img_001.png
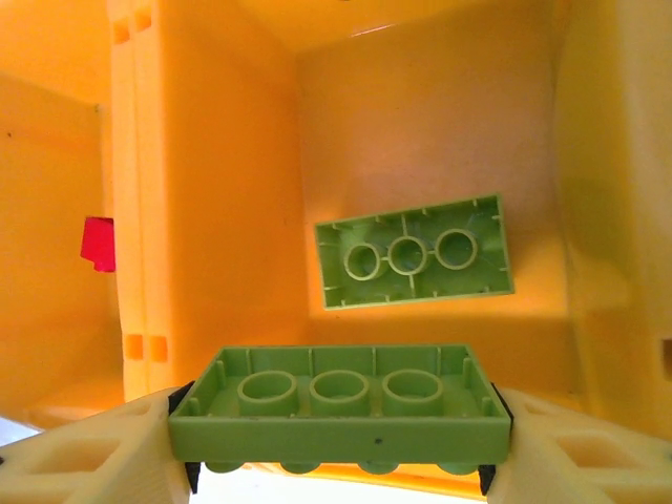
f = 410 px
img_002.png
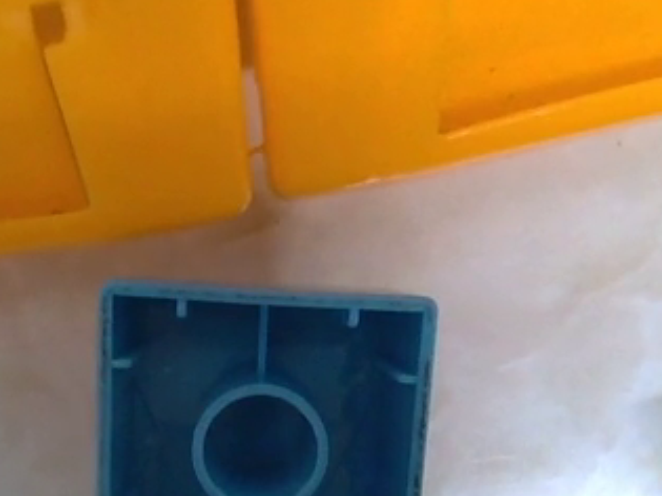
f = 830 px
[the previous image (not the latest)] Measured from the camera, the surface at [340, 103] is 17.2 cm away.
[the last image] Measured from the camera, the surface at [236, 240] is 11.2 cm away.
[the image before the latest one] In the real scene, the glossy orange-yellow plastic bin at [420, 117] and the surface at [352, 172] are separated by 3.4 cm, point to point.
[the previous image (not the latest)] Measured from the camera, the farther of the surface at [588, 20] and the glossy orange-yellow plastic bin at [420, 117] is the glossy orange-yellow plastic bin at [420, 117].
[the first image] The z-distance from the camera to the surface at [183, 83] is 11.5 cm.
